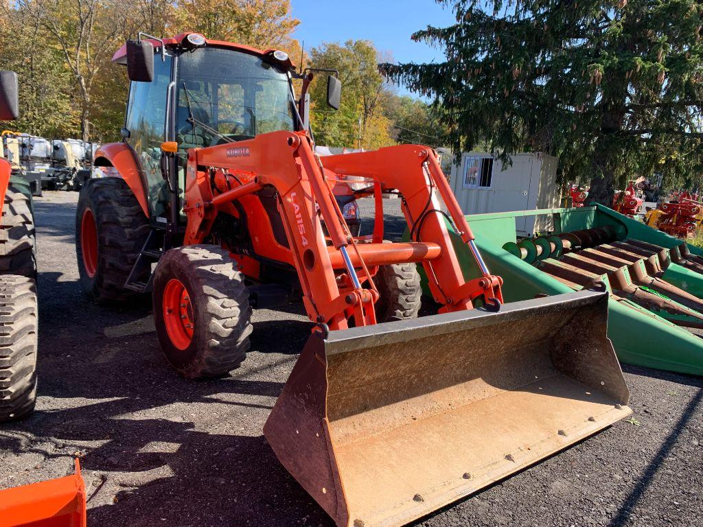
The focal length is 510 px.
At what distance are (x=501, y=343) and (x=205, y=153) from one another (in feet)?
9.12

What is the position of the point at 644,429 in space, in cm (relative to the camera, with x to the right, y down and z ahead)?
(200, 113, 347)

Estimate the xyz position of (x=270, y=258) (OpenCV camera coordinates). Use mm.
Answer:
(-666, -43, 4199)

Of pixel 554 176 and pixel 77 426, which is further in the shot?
pixel 554 176

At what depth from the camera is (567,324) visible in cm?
359

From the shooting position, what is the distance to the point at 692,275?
652 cm

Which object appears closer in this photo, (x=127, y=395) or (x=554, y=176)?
(x=127, y=395)

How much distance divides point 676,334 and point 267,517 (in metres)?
3.79

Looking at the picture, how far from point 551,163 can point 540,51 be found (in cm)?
328

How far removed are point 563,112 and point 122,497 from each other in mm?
9478

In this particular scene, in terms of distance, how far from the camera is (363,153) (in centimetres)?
419

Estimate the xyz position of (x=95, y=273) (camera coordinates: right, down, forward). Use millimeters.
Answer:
(-2702, 105, 5355)

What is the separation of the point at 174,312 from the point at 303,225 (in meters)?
1.50

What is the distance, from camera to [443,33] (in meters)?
11.2

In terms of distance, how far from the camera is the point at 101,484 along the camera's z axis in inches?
101

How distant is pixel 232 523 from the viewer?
7.66ft

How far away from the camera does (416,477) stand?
244cm

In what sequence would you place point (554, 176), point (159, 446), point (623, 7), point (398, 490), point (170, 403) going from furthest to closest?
point (554, 176), point (623, 7), point (170, 403), point (159, 446), point (398, 490)

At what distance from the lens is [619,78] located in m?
9.00

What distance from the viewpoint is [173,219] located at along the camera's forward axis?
466 centimetres

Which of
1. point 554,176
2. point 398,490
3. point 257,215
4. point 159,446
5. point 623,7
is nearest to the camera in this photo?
point 398,490

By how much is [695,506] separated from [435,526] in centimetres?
143
